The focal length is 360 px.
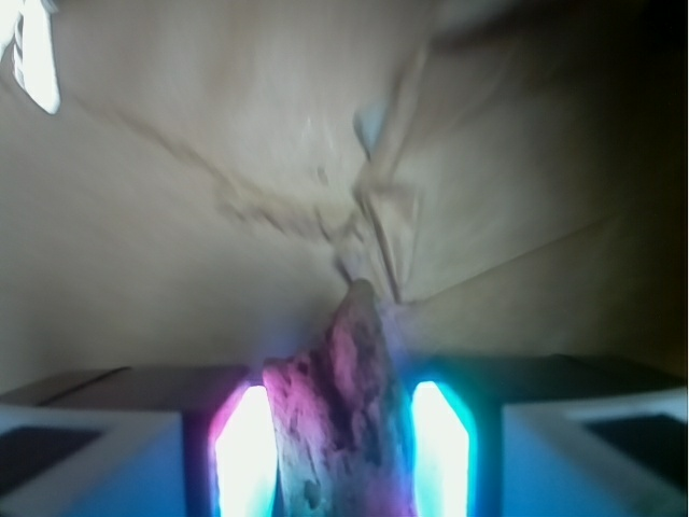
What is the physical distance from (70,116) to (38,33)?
0.064 ft

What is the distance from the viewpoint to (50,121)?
0.217 feet

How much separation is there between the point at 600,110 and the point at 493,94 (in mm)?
25

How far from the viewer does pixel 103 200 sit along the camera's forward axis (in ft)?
0.225

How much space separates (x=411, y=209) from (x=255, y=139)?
3.4 cm

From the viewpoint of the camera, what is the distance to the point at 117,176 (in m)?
0.068

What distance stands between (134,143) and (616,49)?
10.4 centimetres

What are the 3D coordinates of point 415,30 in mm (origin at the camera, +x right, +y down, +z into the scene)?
(18, -47, 68)

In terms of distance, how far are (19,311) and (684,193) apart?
0.481ft

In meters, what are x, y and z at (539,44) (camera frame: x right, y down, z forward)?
(0.044, -0.046, 0.069)

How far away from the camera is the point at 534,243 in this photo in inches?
2.84

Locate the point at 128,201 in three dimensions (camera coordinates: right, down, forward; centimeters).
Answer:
(-3.9, -1.2, 6.9)

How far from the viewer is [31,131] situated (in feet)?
0.217

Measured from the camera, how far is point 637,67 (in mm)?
70

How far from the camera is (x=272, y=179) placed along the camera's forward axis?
70 mm

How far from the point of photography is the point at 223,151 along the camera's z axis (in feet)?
0.227

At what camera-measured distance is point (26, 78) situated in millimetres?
65
